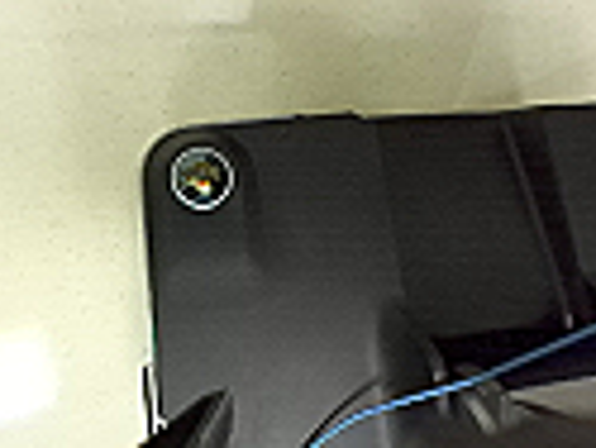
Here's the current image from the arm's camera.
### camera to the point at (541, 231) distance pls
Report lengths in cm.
About 46.8 centimeters.

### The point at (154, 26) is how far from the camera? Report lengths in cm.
About 67.4 centimeters.

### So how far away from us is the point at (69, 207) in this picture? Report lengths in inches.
About 24.8 inches.

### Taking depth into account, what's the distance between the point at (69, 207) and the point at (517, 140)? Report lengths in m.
About 0.602 meters.

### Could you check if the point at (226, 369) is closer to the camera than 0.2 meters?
Nope.

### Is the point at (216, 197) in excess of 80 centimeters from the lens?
Nope.

